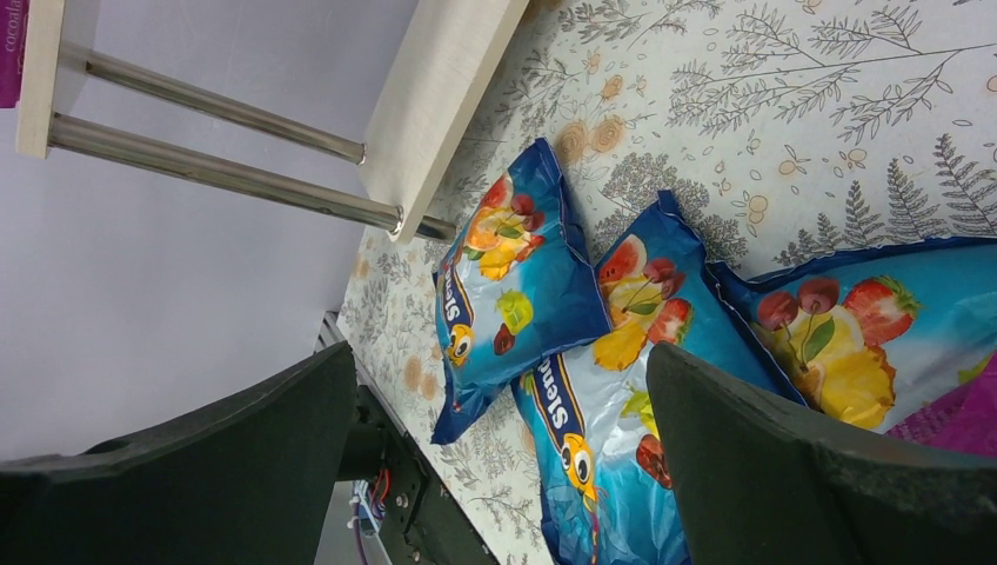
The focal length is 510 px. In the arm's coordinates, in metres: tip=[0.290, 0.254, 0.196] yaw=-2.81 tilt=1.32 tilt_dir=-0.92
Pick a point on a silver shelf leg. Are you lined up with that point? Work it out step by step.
Silver shelf leg: pixel (94, 140)
Spot straight below the gripper: (790, 388)
Gap right in the image ~ -0.308 m
Gap up in the image ~ 0.180 m
Image right, in the arm's axes = (cos(yaw), sin(yaw)) = (cos(-2.81), sin(-2.81)) = (-0.946, -0.326)
Image up, in the arm's axes = (-sin(yaw), cos(yaw)) = (0.326, -0.946)
Move = gap right * image right + gap up * image up = -0.308 * (-0.946, -0.326) + 0.180 * (0.326, -0.946) = (0.350, -0.070) m
New position = tip + move = (0.290, 0.254) + (0.350, -0.070) = (0.640, 0.184) m
Length of the move = sqrt(0.350**2 + (-0.070)**2) = 0.357 m
Lined up (within 0.02 m)? 0.357 >= 0.02, so no
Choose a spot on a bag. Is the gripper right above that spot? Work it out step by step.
Bag: pixel (521, 308)
Spot straight below the gripper: (790, 388)
Gap right in the image ~ -0.158 m
Gap up in the image ~ 0.068 m
Image right, in the arm's axes = (cos(yaw), sin(yaw)) = (cos(-2.81), sin(-2.81)) = (-0.946, -0.326)
Image up, in the arm's axes = (-sin(yaw), cos(yaw)) = (0.326, -0.946)
Move = gap right * image right + gap up * image up = -0.158 * (-0.946, -0.326) + 0.068 * (0.326, -0.946) = (0.172, -0.013) m
New position = tip + move = (0.290, 0.254) + (0.172, -0.013) = (0.462, 0.241) m
Length of the move = sqrt(0.172**2 + (-0.013)**2) = 0.172 m
Lined up (within 0.02 m)? 0.172 >= 0.02, so no
